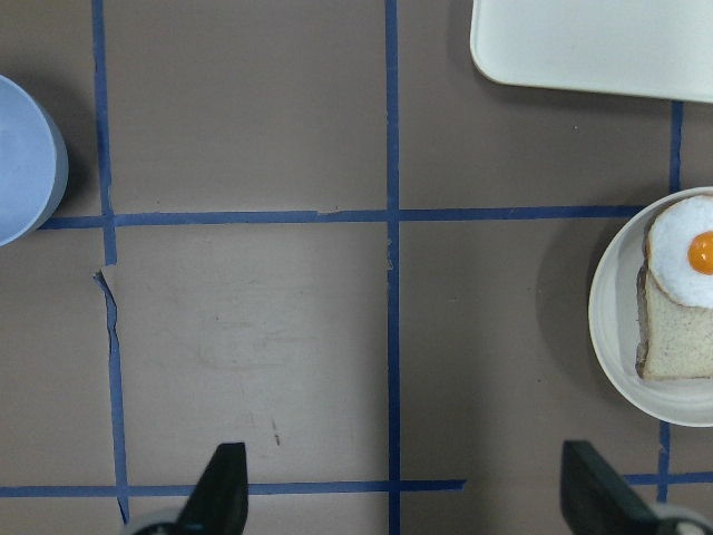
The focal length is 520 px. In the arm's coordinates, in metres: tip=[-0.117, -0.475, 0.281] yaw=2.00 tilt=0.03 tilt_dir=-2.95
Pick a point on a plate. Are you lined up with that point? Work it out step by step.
Plate: pixel (676, 401)
Going straight down, the gripper lands at: (371, 310)
Offset right in the image: about 0.264 m
Offset up in the image: about -0.082 m
Image right, in the arm's axes = (cos(yaw), sin(yaw)) = (cos(2.00), sin(2.00)) = (-0.416, 0.909)
Image up, in the arm's axes = (-sin(yaw), cos(yaw)) = (-0.909, -0.416)
Move = offset right * image right + offset up * image up = 0.264 * (-0.416, 0.909) + (-0.082) * (-0.909, -0.416) = (-0.035, 0.274) m
Target = tip + move = (-0.117, -0.475) + (-0.035, 0.274) = (-0.152, -0.201) m
Length of the move = sqrt((-0.035)^2 + 0.274^2) = 0.276 m
Lined up (within 0.02 m)? 0.276 >= 0.02, so no
